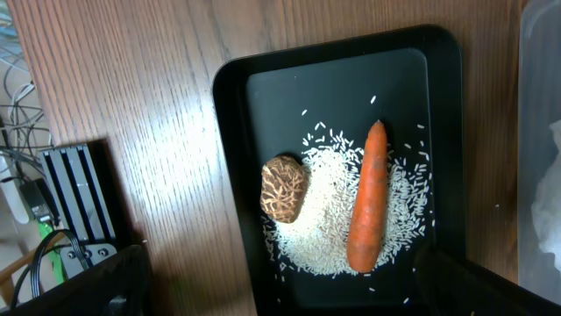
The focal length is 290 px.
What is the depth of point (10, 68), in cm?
102.1
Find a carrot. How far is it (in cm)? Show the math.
Location: (369, 213)
Endpoints: (360, 272), (380, 122)
Apparent size = sqrt((380 - 360)^2 + (272 - 122)^2) = 151 px
True size ≈ 13.7 cm
Distance = focal length * true size / apparent size = 290 * 13.7 / 151 = 26.3 cm
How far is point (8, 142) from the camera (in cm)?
108.7
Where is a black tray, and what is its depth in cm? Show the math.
Location: (398, 66)
Endpoints: (235, 201), (461, 161)
Apparent size = sqrt((461 - 235)^2 + (201 - 161)^2) = 230 px
True size ≈ 18.9 cm
Distance = focal length * true size / apparent size = 290 * 18.9 / 230 = 23.8 cm
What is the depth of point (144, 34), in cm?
26.5
